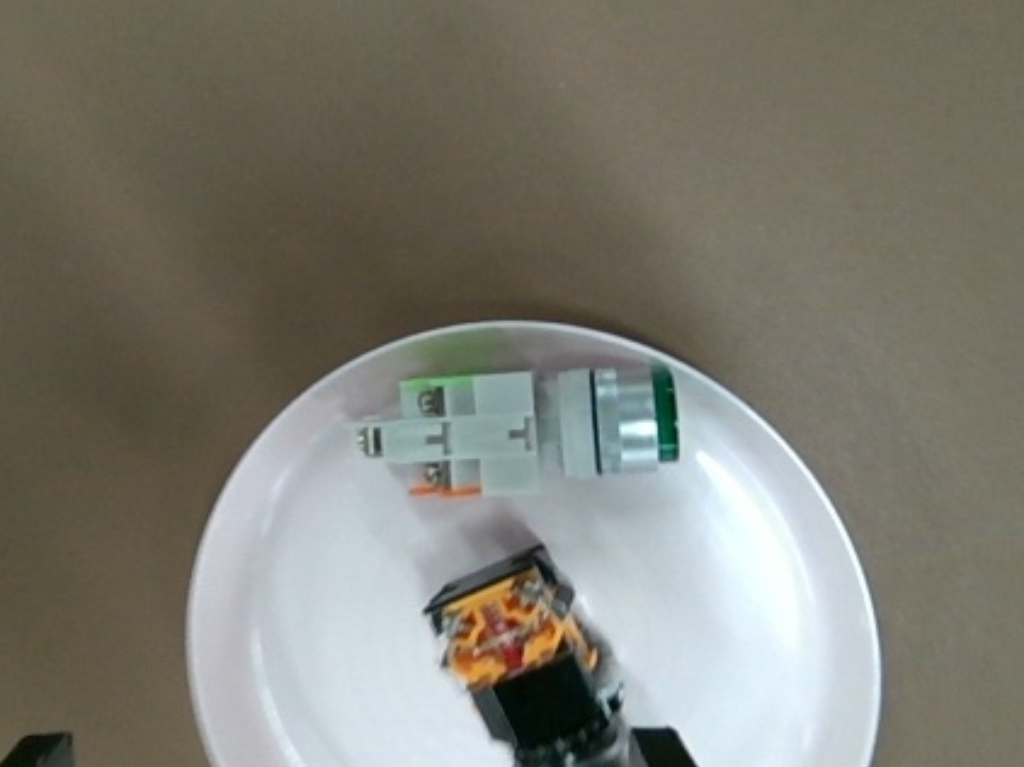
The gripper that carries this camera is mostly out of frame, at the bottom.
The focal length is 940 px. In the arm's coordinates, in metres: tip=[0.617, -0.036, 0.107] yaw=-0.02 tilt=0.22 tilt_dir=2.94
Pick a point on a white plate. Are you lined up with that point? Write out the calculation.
White plate: at (314, 751)
Going straight down, the gripper lands at: (440, 604)
Offset right in the picture ≈ -0.043 m
Offset up in the picture ≈ -0.052 m
Picture right, in the arm's axes = (cos(yaw), sin(yaw)) = (cos(-0.02), sin(-0.02)) = (1.000, -0.020)
Picture up, in the arm's axes = (-sin(yaw), cos(yaw)) = (0.020, 1.000)
Move = offset right × picture right + offset up × picture up = -0.043 × (1.000, -0.020) + (-0.052) × (0.020, 1.000) = (-0.044, -0.051) m
Goal = tip + move = (0.617, -0.036) + (-0.044, -0.051) = (0.573, -0.087) m
Length of the move = √((-0.044)² + (-0.051)²) = 0.067 m
Lined up (within 0.02 m)? 0.067 ≥ 0.02, so no
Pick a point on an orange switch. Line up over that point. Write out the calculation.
Orange switch: at (527, 675)
Going straight down, the gripper lands at: (440, 604)
Offset right in the picture ≈ 0.023 m
Offset up in the picture ≈ -0.017 m
Picture right, in the arm's axes = (cos(yaw), sin(yaw)) = (cos(-0.02), sin(-0.02)) = (1.000, -0.020)
Picture up, in the arm's axes = (-sin(yaw), cos(yaw)) = (0.020, 1.000)
Move = offset right × picture right + offset up × picture up = 0.023 × (1.000, -0.020) + (-0.017) × (0.020, 1.000) = (0.023, -0.017) m
Goal = tip + move = (0.617, -0.036) + (0.023, -0.017) = (0.640, -0.053) m
Length of the move = √(0.023² + (-0.017)²) = 0.029 m
Lined up to begin with (within 0.02 m)? 0.029 ≥ 0.02, so no
